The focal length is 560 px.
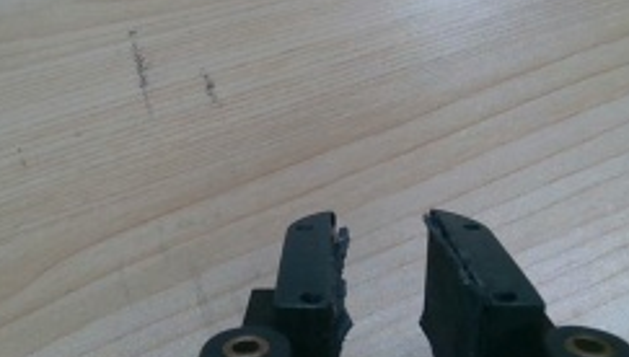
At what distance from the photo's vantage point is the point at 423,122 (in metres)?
0.175

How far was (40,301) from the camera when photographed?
0.498 ft

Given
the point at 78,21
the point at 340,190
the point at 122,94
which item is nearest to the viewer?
the point at 340,190

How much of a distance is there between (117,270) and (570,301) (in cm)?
12.1

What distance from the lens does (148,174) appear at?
0.173 meters

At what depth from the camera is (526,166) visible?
0.535 ft

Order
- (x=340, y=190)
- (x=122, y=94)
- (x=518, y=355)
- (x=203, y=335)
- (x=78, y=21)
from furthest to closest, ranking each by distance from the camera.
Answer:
1. (x=78, y=21)
2. (x=122, y=94)
3. (x=340, y=190)
4. (x=203, y=335)
5. (x=518, y=355)

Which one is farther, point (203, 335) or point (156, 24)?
point (156, 24)

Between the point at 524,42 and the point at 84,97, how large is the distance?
148 mm

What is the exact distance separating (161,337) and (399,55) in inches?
4.60

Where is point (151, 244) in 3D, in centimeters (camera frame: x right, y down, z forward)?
(-4.6, 1.9, 15.9)

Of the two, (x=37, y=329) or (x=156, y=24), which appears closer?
(x=37, y=329)

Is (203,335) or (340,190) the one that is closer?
(203,335)

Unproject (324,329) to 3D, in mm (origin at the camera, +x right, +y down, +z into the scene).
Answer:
(1, 21, 78)

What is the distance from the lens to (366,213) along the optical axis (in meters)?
0.158

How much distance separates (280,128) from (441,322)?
0.329ft

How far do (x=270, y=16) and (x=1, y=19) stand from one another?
10.3 centimetres

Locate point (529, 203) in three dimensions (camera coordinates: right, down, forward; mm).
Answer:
(60, 7, 156)

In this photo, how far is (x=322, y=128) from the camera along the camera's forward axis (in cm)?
17.7

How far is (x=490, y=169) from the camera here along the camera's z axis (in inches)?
6.43

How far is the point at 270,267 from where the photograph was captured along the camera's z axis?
15.1 cm

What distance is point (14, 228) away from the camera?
0.166 metres

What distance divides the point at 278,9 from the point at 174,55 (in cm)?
4.1
